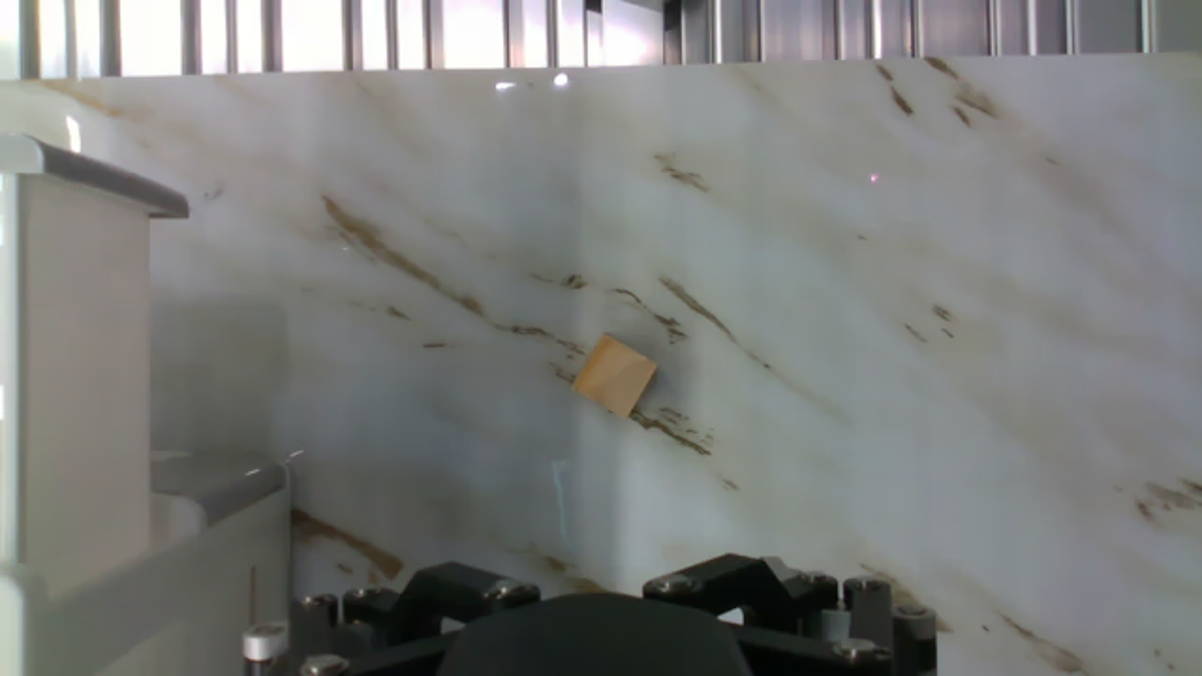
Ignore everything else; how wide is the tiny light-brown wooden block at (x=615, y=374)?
2.9 cm
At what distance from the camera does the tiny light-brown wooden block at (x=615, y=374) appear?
39.1 cm
